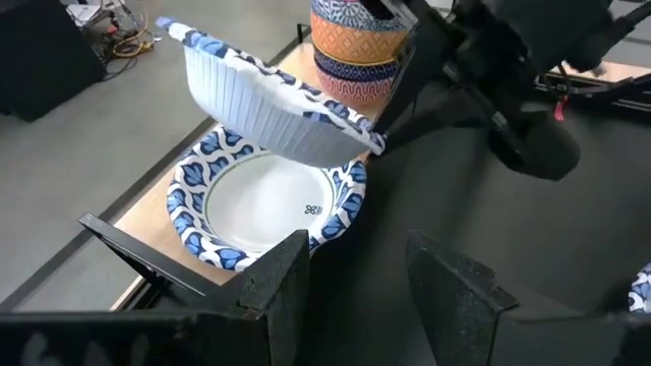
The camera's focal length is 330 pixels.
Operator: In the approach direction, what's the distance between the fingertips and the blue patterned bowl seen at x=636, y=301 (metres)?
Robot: 0.198 m.
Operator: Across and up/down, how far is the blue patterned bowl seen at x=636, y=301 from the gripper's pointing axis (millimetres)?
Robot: Move the gripper 327 mm right and 186 mm down.
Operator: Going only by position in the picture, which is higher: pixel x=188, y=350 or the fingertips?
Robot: In the picture, the fingertips appear higher than pixel x=188, y=350.
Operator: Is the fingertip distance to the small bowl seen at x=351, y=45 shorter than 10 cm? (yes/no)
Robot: no
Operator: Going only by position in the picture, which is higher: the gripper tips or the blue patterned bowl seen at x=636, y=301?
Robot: The gripper tips are higher in the picture.
